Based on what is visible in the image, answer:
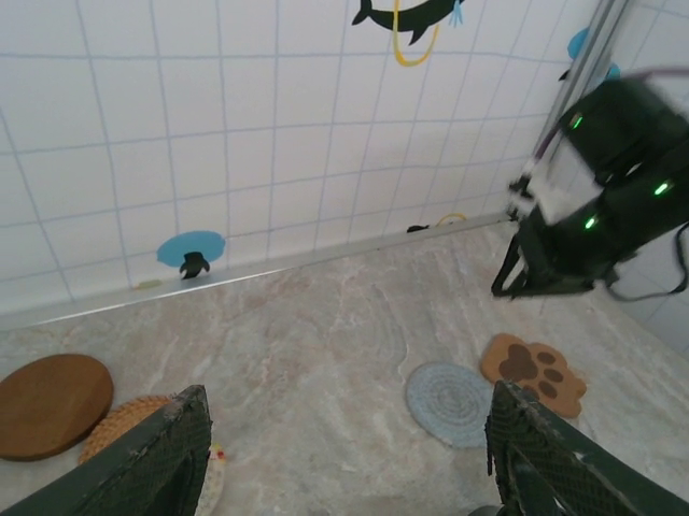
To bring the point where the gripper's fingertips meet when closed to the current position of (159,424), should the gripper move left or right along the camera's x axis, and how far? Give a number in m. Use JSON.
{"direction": "left", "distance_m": 0.033}

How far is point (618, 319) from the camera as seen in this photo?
24.53 inches

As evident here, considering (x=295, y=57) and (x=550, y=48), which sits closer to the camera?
(x=295, y=57)

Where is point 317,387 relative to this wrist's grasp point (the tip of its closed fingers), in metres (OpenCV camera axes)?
(-0.030, 0.108, 0.371)

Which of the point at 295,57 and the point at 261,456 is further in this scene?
the point at 295,57

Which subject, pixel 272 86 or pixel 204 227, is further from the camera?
pixel 204 227

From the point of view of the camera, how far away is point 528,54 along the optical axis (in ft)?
2.094

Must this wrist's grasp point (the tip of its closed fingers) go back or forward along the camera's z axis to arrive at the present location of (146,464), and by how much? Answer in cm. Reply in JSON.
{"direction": "back", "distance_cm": 2.9}

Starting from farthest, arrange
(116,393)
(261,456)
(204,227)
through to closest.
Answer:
(204,227) > (116,393) > (261,456)

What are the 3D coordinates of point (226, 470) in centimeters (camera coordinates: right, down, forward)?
(-10.7, 19.4, 38.6)

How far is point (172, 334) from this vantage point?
0.495m

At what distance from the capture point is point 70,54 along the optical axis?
1.257 feet

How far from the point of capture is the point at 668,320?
0.658 m

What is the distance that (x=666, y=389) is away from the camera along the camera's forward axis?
1.740 feet

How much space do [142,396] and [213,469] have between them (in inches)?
4.65

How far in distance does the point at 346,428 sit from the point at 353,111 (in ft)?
1.286

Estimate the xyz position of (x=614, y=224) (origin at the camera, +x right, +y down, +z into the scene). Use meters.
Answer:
(0.220, -0.029, 0.340)

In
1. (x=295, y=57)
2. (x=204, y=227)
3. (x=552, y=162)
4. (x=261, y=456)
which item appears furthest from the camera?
(x=552, y=162)

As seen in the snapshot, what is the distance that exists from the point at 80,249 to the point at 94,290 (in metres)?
0.067

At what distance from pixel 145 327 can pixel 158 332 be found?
0.018 metres

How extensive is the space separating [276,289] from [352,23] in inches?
13.54

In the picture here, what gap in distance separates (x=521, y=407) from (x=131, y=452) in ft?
0.220

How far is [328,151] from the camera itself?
0.580m

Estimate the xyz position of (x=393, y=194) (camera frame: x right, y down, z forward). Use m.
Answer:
(0.082, -0.108, 0.690)

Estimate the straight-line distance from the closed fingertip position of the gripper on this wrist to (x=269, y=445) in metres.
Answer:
0.354

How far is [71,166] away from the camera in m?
0.441

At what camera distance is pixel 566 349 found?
562mm
